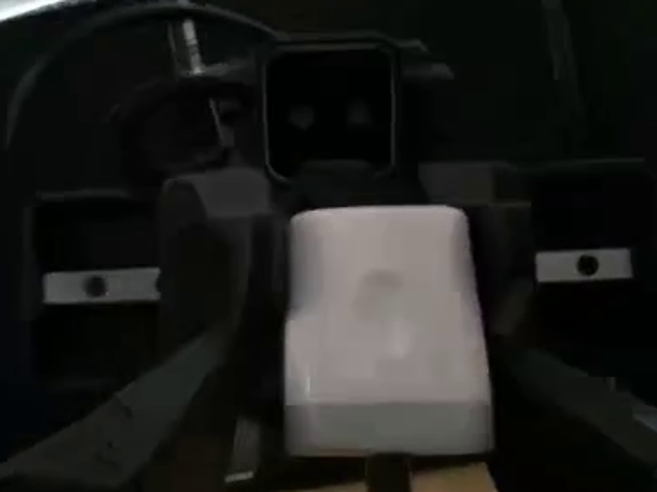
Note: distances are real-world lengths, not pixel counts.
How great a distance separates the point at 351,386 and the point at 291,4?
1099 millimetres

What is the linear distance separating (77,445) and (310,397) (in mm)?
39

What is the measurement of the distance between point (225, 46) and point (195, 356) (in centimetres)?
108.4

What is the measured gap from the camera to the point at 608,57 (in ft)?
3.34

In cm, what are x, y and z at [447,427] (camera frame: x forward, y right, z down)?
(8.8, 1.8, 2.8)

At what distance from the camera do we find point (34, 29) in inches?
43.32

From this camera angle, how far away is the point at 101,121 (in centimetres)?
110.4

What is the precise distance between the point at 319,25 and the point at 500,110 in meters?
0.37

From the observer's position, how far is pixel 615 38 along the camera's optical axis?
101.4cm

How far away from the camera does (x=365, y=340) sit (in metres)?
0.10

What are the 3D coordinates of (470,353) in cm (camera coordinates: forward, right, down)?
(9.3, 2.2, 1.7)

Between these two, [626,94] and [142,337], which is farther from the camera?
[626,94]

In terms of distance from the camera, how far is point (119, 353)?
168 mm

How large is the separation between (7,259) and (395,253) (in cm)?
121.5

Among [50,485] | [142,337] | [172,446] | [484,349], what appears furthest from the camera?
[142,337]

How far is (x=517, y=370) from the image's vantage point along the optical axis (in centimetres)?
8.5

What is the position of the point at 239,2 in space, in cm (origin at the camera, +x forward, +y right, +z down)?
(107.5, -16.8, -46.1)

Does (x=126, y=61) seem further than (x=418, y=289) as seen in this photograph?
Yes

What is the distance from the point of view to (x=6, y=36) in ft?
3.61

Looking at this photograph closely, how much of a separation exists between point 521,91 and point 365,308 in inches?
42.19

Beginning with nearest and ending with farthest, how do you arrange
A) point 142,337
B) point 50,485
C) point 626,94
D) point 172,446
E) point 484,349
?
1. point 50,485
2. point 172,446
3. point 484,349
4. point 142,337
5. point 626,94

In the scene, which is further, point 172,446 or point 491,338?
point 491,338

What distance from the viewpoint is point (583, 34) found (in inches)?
40.70
